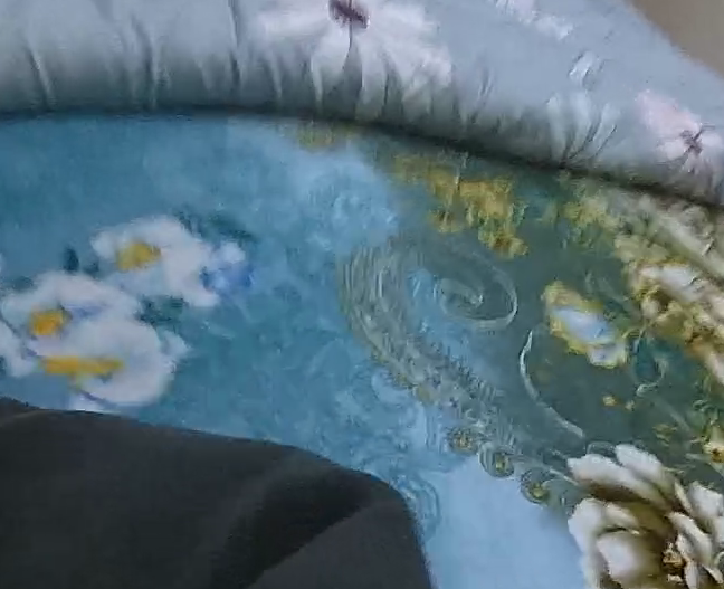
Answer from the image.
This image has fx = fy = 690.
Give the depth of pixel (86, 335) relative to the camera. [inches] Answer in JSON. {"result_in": 14.2}
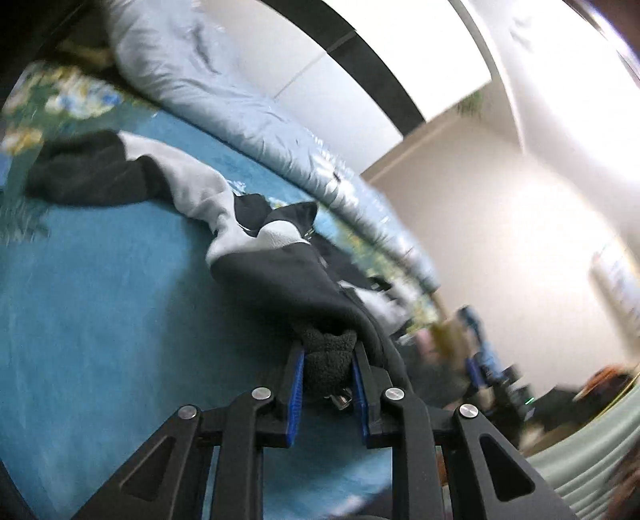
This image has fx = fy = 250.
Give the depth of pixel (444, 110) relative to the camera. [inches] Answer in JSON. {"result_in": 63.1}
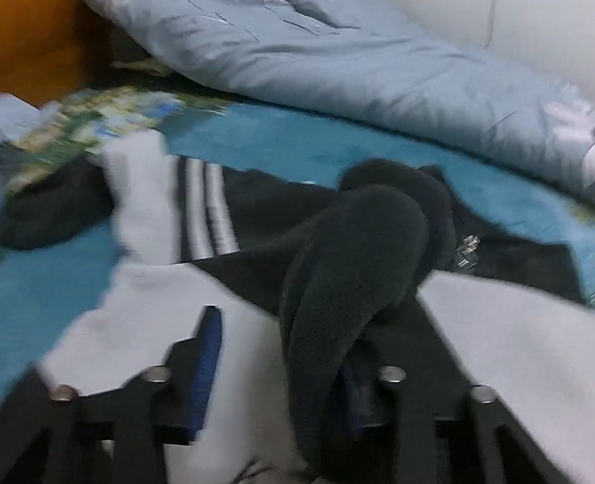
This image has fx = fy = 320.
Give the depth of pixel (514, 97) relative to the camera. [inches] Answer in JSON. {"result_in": 14.5}
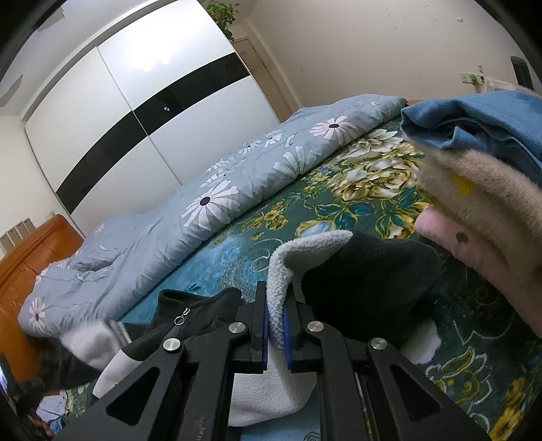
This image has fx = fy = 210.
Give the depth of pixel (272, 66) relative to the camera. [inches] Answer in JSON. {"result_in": 99.8}
